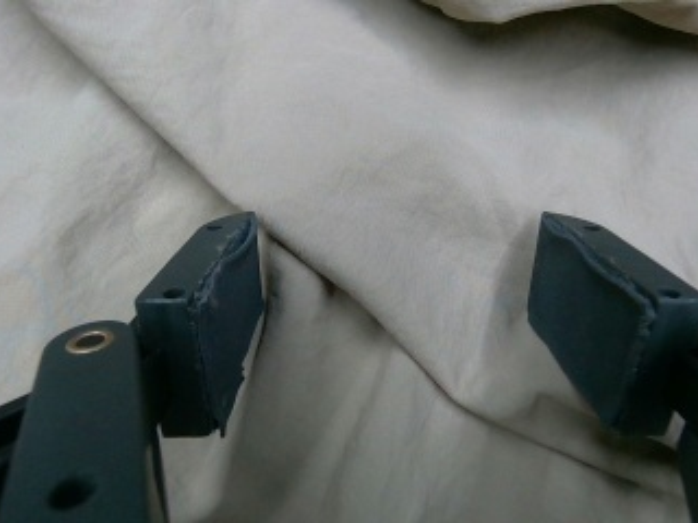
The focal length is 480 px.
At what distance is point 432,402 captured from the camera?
11.3 centimetres

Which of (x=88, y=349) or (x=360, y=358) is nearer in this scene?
(x=88, y=349)

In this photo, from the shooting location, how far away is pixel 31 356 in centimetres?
13.5

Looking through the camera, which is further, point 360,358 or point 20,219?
point 20,219

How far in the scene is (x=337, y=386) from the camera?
0.12m

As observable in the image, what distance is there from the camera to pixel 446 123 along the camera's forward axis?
0.14m

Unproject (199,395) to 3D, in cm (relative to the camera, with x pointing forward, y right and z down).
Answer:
(7.9, -2.5, 2.2)

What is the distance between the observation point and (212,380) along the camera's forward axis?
8.1cm

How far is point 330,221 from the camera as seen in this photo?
123 millimetres

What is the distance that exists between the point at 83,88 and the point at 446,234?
13.1 centimetres

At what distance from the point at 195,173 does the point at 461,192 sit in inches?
3.22

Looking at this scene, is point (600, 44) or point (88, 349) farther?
point (600, 44)

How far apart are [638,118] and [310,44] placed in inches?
4.12

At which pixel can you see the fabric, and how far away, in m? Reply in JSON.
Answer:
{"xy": [393, 219], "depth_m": 0.125}

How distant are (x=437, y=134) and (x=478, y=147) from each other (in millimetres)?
13

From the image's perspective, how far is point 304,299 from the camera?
4.87 inches

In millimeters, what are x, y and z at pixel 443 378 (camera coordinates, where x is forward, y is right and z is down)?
(112, 23, 28)

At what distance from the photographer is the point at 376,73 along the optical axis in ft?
0.46
